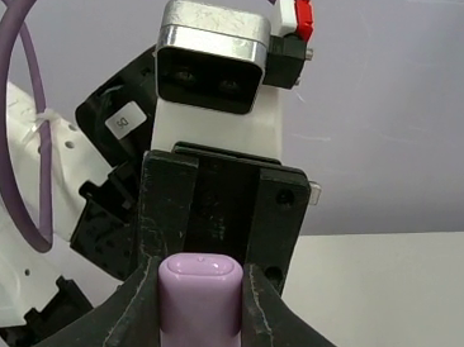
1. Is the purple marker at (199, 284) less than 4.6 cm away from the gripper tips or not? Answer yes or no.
yes
